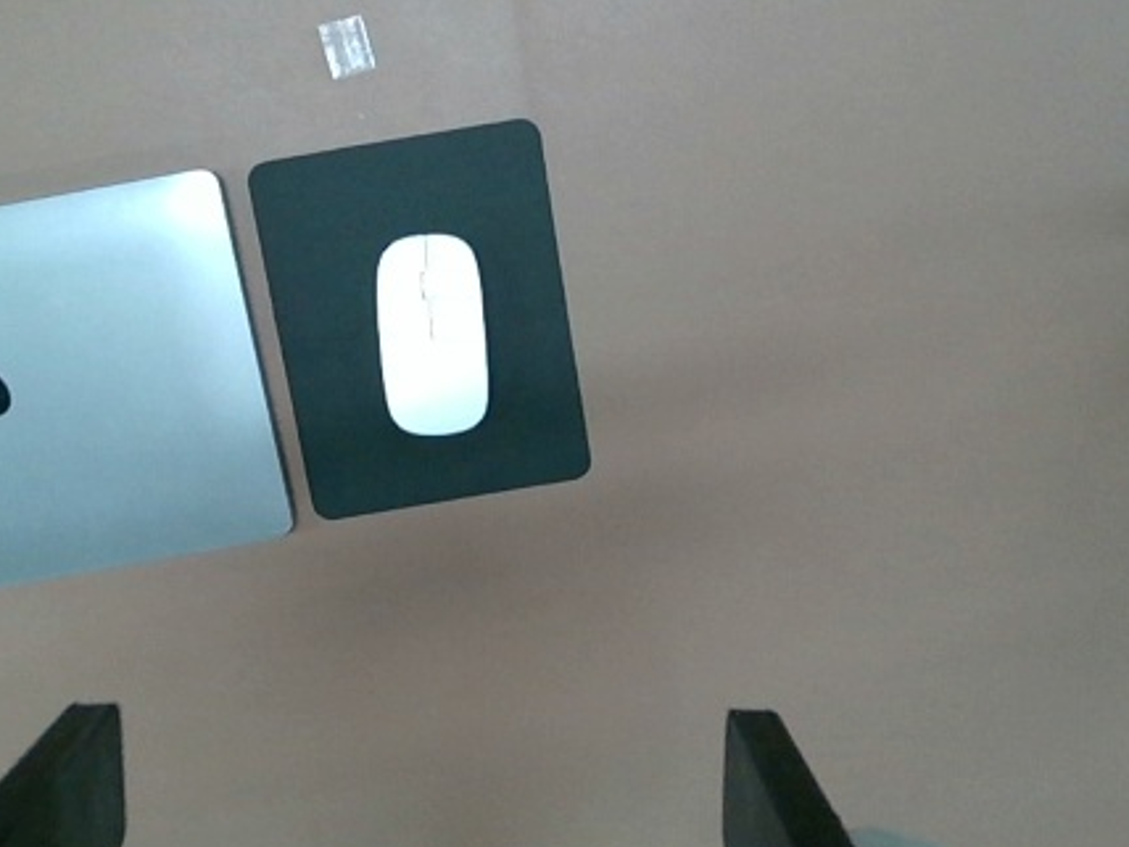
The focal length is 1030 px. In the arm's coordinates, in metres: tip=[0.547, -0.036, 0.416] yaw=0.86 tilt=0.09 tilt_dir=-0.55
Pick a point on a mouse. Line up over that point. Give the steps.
Mouse: at (433, 341)
Where the gripper would land: (461, 324)
Gap right in the picture ~ -0.016 m
Gap up in the picture ~ -0.009 m
Picture right, in the arm's axes = (cos(yaw), sin(yaw)) = (cos(0.86), sin(0.86)) = (0.652, 0.758)
Picture up, in the arm's axes = (-sin(yaw), cos(yaw)) = (-0.758, 0.652)
Move = gap right * picture right + gap up * picture up = -0.016 * (0.652, 0.758) + (-0.009) * (-0.758, 0.652) = (-0.004, -0.018) m
New position = tip + move = (0.547, -0.036) + (-0.004, -0.018) = (0.543, -0.054) m
Length of the move = sqrt((-0.004)**2 + (-0.018)**2) = 0.018 m
Lined up before moving (within 0.02 m)? 0.018 < 0.02, so yes
